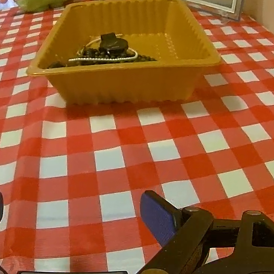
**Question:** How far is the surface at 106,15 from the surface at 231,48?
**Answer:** Somewhere around 23.0 centimetres.

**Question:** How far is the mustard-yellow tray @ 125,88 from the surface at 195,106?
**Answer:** Somewhere around 8.7 centimetres.

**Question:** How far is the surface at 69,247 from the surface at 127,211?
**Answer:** Somewhere around 5.5 centimetres.

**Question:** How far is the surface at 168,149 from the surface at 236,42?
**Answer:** Somewhere around 30.1 centimetres.

